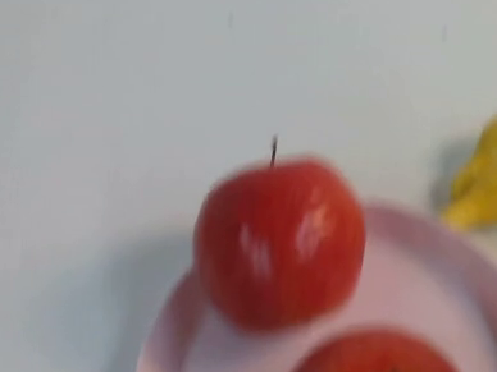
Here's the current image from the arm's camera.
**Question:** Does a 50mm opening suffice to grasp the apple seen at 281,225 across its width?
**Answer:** nope

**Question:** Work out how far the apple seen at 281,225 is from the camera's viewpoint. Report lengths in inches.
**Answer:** 12.8in

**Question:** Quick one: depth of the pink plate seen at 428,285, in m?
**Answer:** 0.398m

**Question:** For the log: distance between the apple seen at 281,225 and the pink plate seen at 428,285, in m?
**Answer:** 0.111m

